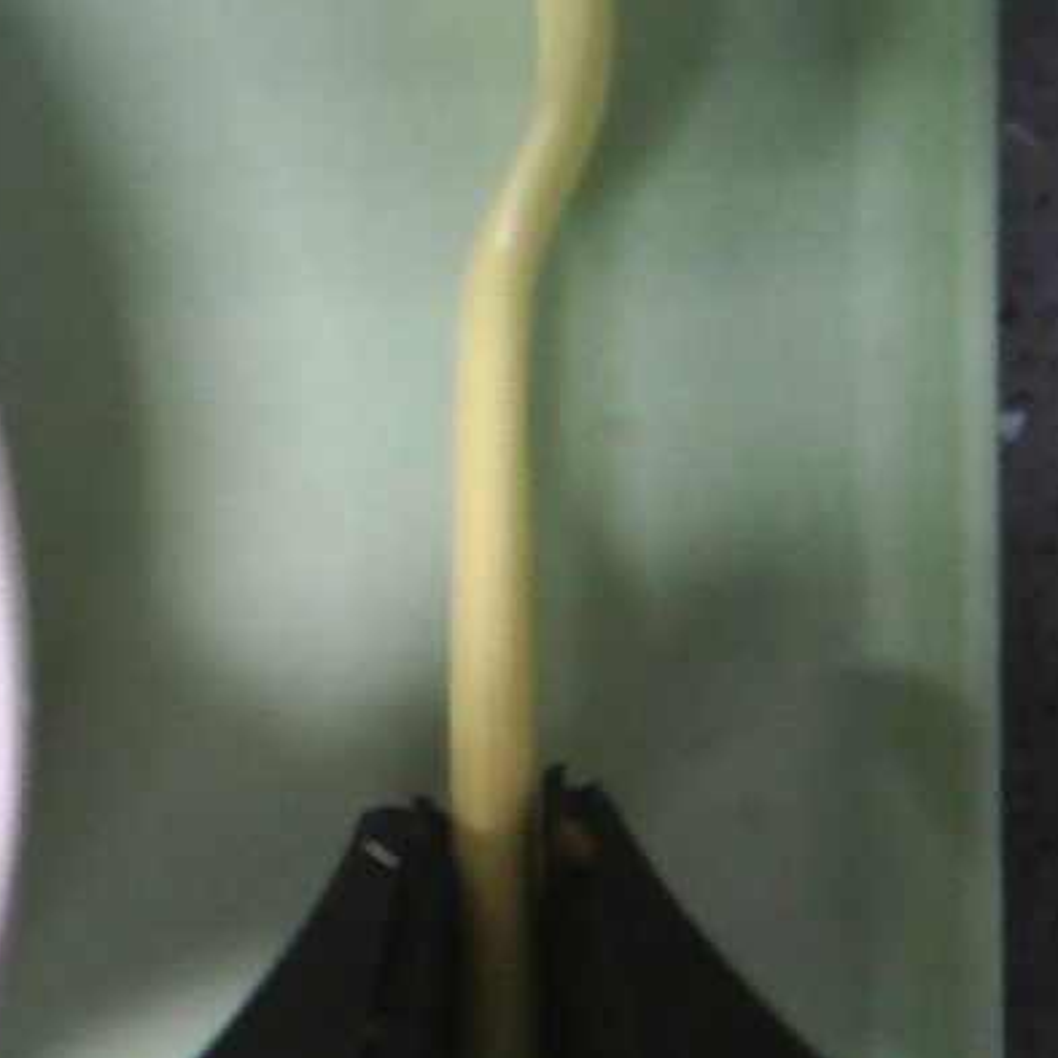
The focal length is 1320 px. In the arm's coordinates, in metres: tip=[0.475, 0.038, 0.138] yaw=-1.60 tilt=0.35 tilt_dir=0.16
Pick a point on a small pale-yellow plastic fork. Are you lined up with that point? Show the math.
Small pale-yellow plastic fork: at (494, 763)
Spot straight below the gripper: (499, 908)
Error right in the image ≈ 0.000 m
Error up in the image ≈ 0.013 m
Image right, in the arm's axes = (cos(yaw), sin(yaw)) = (cos(-1.60), sin(-1.60)) = (-0.029, -1.000)
Image up, in the arm's axes = (-sin(yaw), cos(yaw)) = (1.000, -0.029)
Move = error right × image right + error up × image up = 0.000 × (-0.029, -1.000) + 0.013 × (1.000, -0.029) = (0.013, 0.000) m
New position = tip + move = (0.475, 0.038) + (0.013, 0.000) = (0.488, 0.038) m
Length of the move = √(0.013² + 0.000²) = 0.013 m
Lined up (within 0.02 m)? 0.013 < 0.02, so yes
